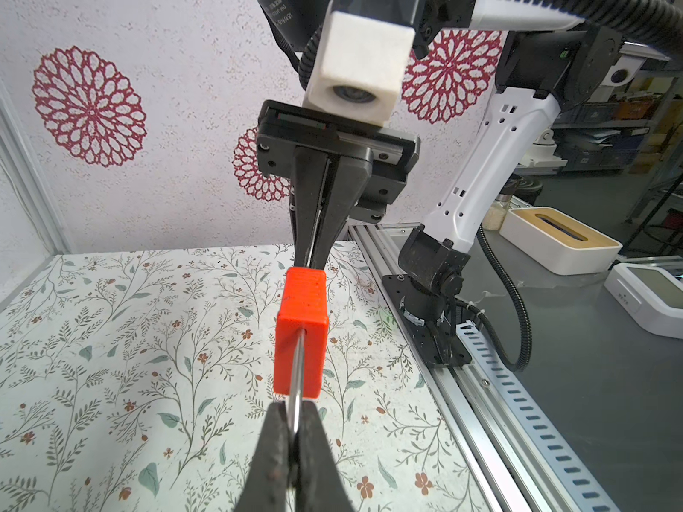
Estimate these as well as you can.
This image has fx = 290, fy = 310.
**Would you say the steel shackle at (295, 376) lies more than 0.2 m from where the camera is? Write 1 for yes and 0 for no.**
0

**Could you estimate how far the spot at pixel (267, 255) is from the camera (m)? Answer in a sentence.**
The spot at pixel (267, 255) sits about 0.636 m away.

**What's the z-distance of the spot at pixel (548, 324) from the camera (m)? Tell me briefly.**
Approximately 0.562 m.

